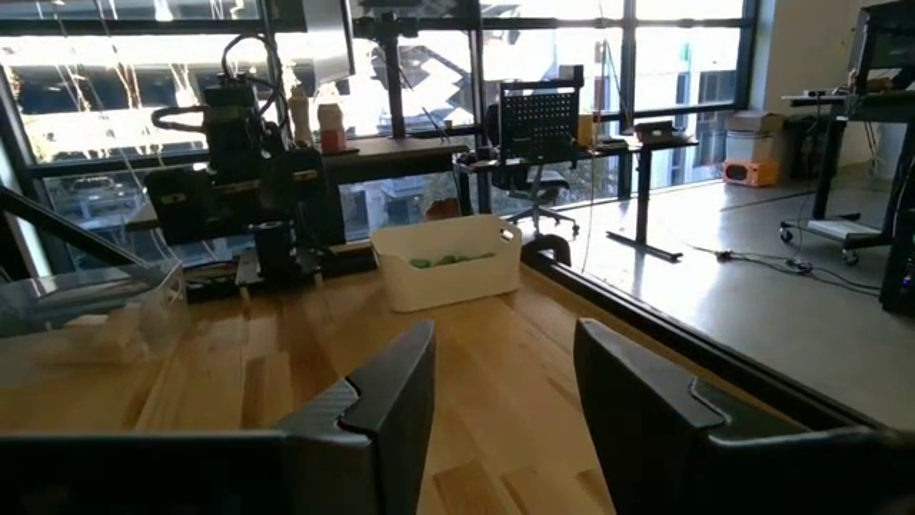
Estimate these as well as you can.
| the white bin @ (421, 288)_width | 0.185m |
